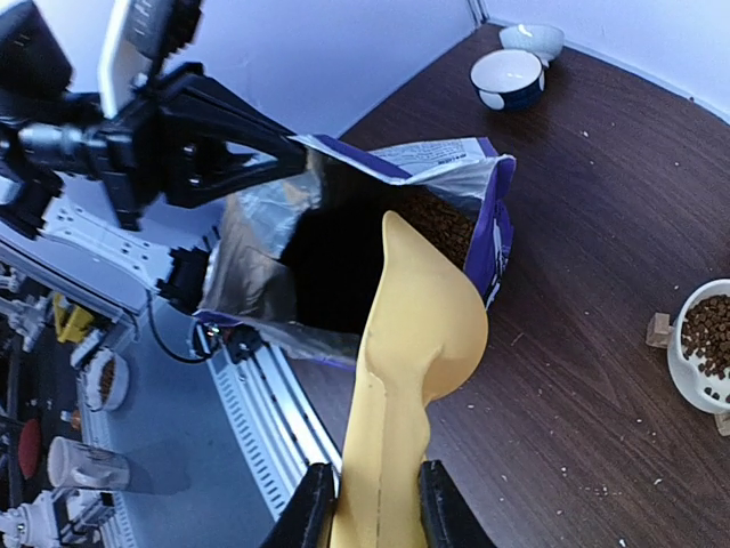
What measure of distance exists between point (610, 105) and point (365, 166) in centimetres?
49.8

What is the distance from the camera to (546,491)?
0.311 meters

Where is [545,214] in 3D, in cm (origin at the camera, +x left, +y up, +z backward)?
(-21.7, 7.1, -44.5)

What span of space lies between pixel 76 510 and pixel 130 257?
2.064ft

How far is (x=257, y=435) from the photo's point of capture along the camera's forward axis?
0.479m

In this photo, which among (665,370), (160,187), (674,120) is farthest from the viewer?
(674,120)

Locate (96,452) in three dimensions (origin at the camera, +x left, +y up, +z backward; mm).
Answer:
(484, -319, -511)

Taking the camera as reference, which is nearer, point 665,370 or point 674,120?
point 665,370

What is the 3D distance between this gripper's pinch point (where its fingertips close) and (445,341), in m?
0.055

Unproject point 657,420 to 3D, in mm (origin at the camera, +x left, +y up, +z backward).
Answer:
(-283, -147, -290)

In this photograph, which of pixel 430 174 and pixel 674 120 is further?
pixel 674 120

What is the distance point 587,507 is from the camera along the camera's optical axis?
0.285 m

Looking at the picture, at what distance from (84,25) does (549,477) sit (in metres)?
0.817

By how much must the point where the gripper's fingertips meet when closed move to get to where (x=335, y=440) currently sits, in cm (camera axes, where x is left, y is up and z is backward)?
(4.4, -14.7, -34.1)

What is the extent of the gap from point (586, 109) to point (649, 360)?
1.224 ft

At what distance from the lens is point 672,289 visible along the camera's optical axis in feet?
1.099

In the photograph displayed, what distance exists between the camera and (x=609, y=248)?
38.9 cm

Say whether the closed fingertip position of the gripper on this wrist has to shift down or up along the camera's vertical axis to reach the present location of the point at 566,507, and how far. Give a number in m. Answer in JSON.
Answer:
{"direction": "down", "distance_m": 0.175}

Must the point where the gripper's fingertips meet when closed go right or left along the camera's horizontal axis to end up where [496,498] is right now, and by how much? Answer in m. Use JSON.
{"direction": "right", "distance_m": 0.124}

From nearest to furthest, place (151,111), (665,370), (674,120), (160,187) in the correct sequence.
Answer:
(151,111)
(160,187)
(665,370)
(674,120)

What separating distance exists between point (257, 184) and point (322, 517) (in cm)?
17.7

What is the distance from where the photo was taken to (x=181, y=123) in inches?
6.58

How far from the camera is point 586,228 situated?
0.412 m

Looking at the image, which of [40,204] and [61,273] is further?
[61,273]

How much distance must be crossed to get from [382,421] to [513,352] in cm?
33.2

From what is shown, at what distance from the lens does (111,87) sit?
146 mm

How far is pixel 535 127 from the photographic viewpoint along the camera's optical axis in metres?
0.508
